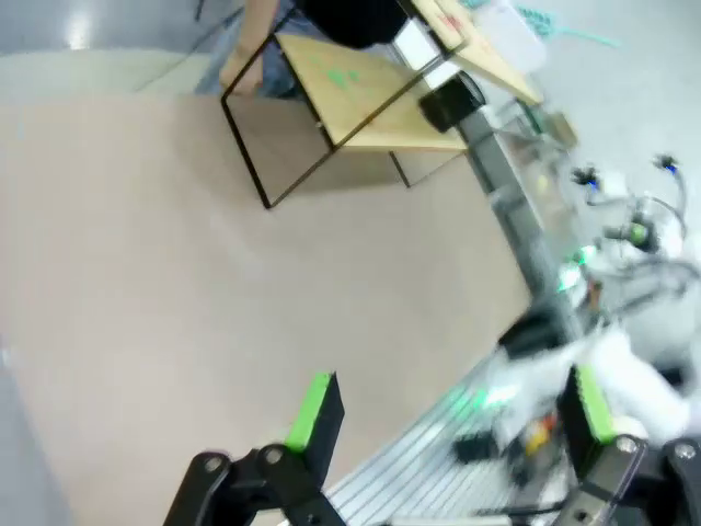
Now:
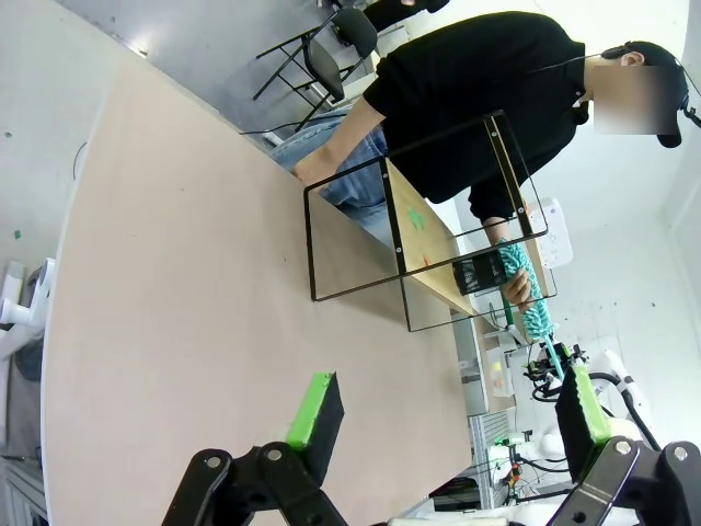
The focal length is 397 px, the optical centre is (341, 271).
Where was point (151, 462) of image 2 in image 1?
[132, 408]
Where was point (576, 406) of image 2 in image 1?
on the gripper
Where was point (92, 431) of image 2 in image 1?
[62, 398]
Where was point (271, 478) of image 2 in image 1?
on the gripper
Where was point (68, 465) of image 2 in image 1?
[45, 440]
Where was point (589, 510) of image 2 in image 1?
on the gripper
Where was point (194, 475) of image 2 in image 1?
on the gripper
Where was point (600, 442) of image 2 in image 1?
on the gripper
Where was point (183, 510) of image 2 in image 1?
on the gripper
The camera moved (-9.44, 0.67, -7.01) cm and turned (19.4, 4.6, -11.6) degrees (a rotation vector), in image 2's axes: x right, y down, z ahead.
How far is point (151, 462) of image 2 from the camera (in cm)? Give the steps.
Match in image 1: (132, 408)
Lens distortion: too large to triangulate
Depth by eye ~ 37.8 cm
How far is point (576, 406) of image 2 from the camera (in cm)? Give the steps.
Match in image 1: it moves with the camera, so can't triangulate
Depth by eye ~ 10.1 cm
